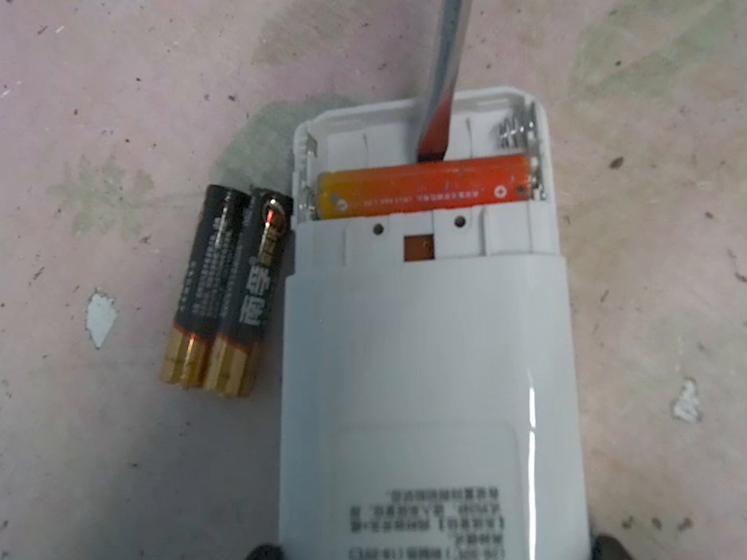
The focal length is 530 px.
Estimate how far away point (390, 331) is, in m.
0.092
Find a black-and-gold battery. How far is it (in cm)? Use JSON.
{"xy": [269, 218], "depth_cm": 11.9}
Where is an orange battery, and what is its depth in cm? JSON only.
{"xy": [433, 185], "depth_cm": 10.1}
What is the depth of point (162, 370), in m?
0.120
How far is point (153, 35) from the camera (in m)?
0.150
